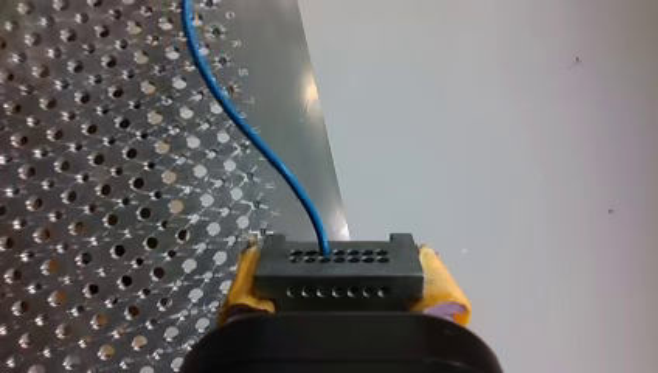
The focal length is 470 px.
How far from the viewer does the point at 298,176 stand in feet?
1.085

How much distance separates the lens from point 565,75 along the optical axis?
55.4 centimetres

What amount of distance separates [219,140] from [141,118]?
1.99 inches

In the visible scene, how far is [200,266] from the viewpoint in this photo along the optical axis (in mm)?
311

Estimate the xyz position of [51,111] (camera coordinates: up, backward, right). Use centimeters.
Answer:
(5.5, -29.3, -17.4)

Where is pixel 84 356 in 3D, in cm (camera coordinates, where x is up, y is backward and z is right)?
(-9.7, -29.1, -15.3)

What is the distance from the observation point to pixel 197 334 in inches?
12.17

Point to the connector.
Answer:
(339, 274)

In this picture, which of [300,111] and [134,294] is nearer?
[134,294]

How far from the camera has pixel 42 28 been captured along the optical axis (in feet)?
0.963

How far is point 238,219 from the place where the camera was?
319mm

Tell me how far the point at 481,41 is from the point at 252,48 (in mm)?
308

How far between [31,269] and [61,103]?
0.104 meters

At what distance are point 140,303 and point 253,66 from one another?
17.5 centimetres

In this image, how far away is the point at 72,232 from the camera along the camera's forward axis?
0.963 feet

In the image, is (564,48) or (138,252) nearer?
(138,252)

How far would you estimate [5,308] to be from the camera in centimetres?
28.1

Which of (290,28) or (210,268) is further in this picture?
(290,28)
